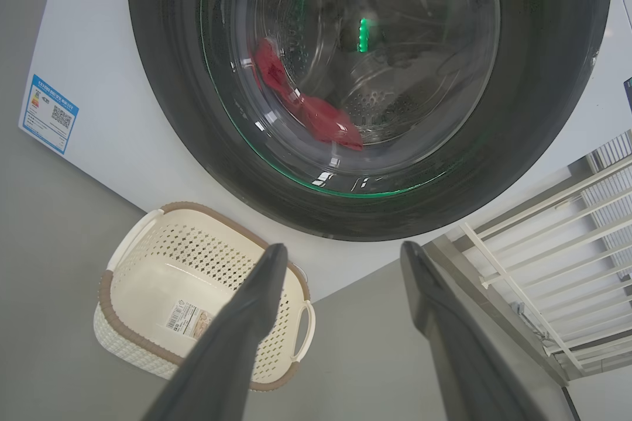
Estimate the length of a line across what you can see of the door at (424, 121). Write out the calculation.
Real size ≈ 48.3 cm
Opposite edges: (168, 121), (566, 121)
Size in pixels = 566 - 168 = 398 px
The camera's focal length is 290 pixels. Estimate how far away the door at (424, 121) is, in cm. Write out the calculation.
Distance from the camera = focal length * real size / size in pixels = 290 * 48.3 / 398 = 35.2 cm
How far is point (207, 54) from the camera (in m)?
0.327
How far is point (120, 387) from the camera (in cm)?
39.3
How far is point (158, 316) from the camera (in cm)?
47.4
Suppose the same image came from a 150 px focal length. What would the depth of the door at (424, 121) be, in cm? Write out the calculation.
Distance from the camera = focal length * real size / size in pixels = 150 * 48.3 / 398 = 18.2 cm
